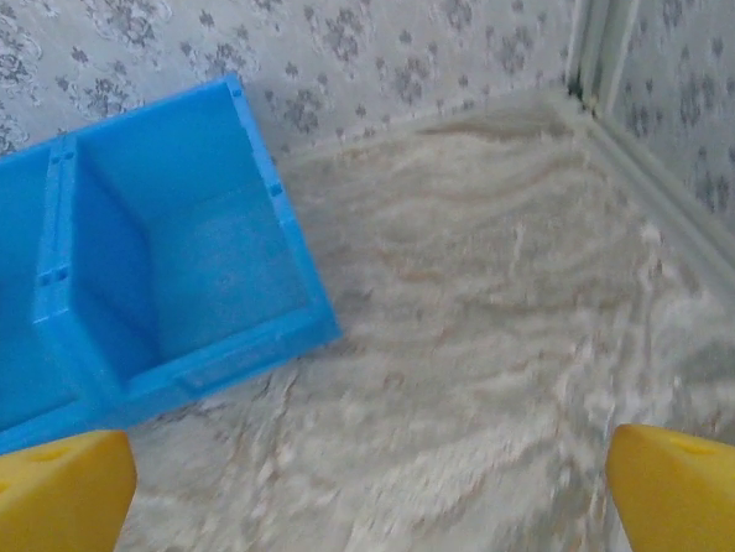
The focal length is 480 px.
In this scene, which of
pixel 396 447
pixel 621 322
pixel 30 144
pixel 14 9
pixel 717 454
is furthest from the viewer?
pixel 30 144

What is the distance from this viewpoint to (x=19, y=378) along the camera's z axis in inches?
15.39

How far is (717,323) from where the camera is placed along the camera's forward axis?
1.060 feet

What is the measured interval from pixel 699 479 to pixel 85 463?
0.096m

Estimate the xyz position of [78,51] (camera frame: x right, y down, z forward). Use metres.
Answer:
(-0.253, -0.197, 0.415)

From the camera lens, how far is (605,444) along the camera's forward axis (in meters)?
0.289

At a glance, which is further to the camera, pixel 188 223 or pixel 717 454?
pixel 188 223

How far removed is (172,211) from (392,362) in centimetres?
27.1

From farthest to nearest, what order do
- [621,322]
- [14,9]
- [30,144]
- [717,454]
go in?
[30,144] > [14,9] > [621,322] > [717,454]

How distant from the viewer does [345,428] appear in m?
0.323

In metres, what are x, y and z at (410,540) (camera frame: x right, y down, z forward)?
(0.024, 0.151, 0.277)

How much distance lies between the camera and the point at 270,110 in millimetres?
495

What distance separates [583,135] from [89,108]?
472 mm

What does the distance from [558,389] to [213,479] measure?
23.4 centimetres

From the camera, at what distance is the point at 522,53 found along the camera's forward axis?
508 millimetres

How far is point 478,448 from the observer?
301 millimetres

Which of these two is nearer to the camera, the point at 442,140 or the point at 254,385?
the point at 254,385

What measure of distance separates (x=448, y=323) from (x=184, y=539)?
0.731 feet

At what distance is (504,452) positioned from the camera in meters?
0.297

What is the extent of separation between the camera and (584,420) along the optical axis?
0.300 m

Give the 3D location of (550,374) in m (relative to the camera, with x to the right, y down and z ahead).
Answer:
(0.121, 0.065, 0.322)

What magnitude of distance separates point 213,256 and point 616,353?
33.3cm
